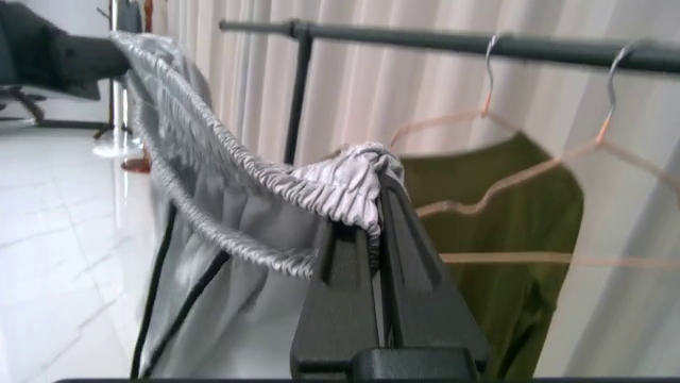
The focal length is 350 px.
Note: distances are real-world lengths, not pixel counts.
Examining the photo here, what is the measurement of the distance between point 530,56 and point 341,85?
1084 millimetres

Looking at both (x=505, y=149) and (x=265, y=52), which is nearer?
(x=505, y=149)

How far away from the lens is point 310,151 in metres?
1.613

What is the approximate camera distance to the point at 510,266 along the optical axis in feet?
1.569

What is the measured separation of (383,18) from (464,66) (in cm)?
38.5

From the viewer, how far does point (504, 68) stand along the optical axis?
0.923 metres

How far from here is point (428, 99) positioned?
111.7cm

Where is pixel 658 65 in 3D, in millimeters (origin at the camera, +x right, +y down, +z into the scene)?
(301, -120, 315)

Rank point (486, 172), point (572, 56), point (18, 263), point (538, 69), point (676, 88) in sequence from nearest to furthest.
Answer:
1. point (572, 56)
2. point (486, 172)
3. point (676, 88)
4. point (538, 69)
5. point (18, 263)

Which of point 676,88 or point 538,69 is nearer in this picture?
point 676,88

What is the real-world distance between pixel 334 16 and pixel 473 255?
1.221m

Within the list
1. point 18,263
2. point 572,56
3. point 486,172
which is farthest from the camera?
point 18,263

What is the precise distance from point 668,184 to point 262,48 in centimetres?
166.5

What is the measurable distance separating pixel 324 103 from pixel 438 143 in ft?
1.922

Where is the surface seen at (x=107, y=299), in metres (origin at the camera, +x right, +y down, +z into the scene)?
(-1.013, 0.469, 1.497)

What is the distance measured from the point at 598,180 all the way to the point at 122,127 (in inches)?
136.75

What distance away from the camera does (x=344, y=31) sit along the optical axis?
62.1 centimetres

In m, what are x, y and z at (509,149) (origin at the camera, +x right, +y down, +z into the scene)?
(0.227, -0.058, 0.449)

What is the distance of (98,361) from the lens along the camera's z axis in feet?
3.965

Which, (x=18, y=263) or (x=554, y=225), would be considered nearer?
(x=554, y=225)

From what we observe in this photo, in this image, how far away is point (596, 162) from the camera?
31.81 inches

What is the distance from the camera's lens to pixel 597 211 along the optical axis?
0.818 m

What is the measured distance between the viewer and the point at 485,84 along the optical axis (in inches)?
38.05
